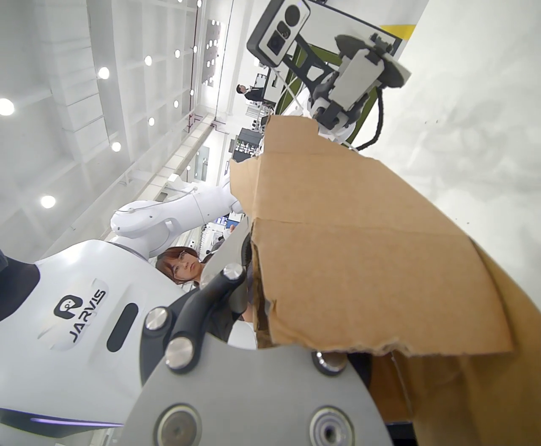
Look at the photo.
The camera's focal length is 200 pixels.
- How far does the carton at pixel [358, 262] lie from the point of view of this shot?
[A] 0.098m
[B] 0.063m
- [B] 0.063m
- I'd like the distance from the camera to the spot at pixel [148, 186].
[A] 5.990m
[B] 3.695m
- [A] 5.990m
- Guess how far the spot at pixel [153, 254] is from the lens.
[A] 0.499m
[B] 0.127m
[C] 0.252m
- [A] 0.499m
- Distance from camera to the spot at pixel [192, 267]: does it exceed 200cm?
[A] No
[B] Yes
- [A] No
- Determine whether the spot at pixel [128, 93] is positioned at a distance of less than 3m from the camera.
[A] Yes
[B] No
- [B] No
